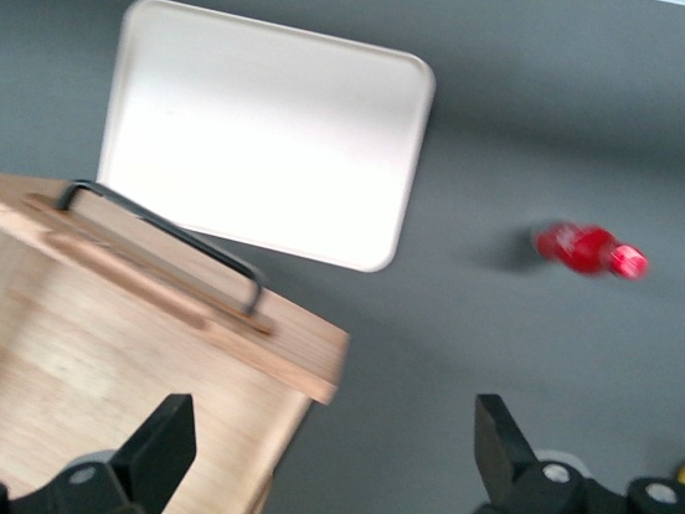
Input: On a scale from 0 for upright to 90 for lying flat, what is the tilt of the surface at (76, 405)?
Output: 88 deg
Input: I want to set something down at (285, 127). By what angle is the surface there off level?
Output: 0 deg
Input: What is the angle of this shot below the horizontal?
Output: 82 deg
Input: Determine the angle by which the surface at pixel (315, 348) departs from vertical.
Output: 2 deg
